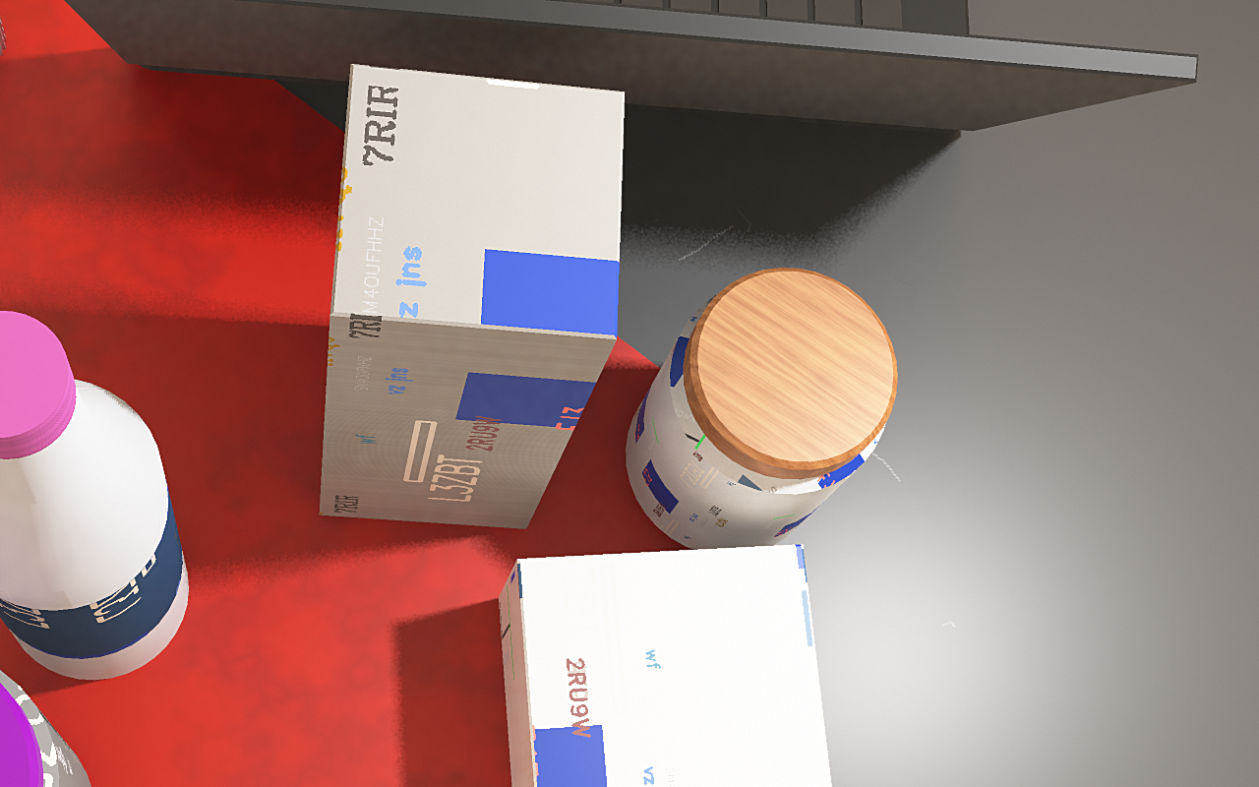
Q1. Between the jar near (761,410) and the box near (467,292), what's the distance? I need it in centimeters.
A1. approx 13 centimeters

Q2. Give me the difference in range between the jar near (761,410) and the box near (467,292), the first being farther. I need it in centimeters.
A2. The gap is 10 centimeters.

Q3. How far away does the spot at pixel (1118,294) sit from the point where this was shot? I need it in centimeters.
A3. Close to 74 centimeters.

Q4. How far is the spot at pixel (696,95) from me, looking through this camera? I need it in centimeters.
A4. Roughly 68 centimeters from the viewpoint.

